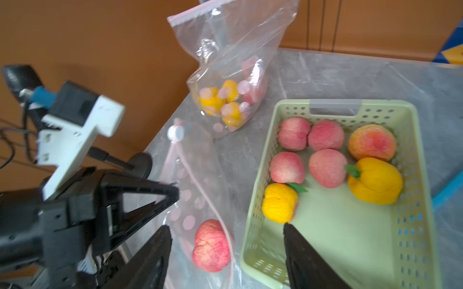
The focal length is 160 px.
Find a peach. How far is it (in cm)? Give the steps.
Pixel: (211, 246)
Edges: (193, 249), (228, 242)
Size in pixels = √((228 - 193)² + (249 - 242)²) = 36 px
Real size ≈ 4.8 cm
Distance from the camera = focal length × real size / size in pixels = 160 × 4.8 / 36 = 21.3 cm
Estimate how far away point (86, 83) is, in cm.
42.1
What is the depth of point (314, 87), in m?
0.424
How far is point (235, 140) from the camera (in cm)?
44.1
